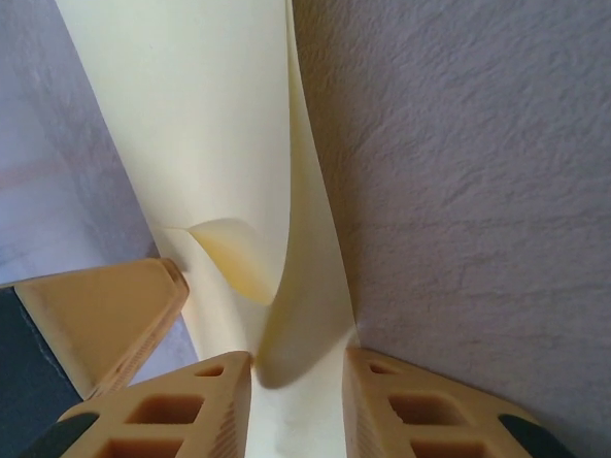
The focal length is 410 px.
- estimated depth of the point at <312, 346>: 9.9 cm
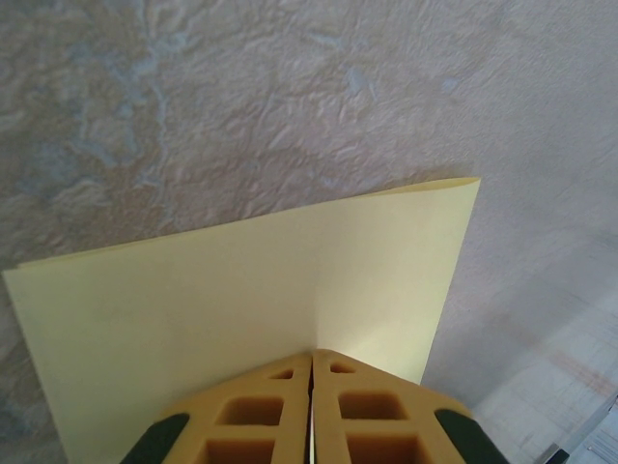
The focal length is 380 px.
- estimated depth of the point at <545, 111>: 10.8 cm
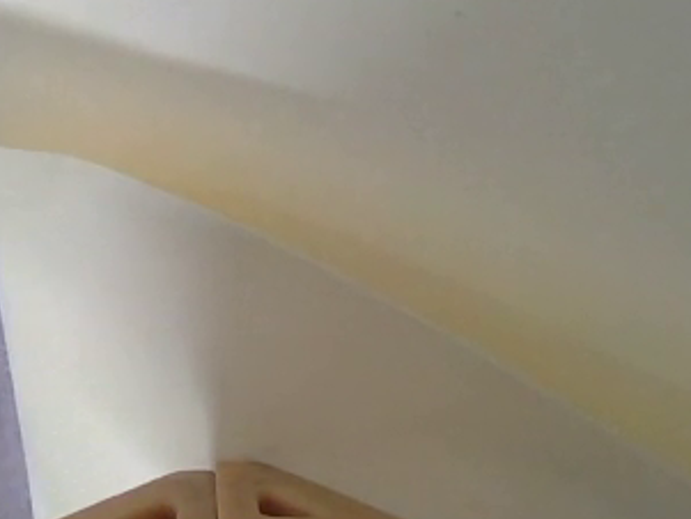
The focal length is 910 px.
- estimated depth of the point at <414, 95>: 6.0 cm
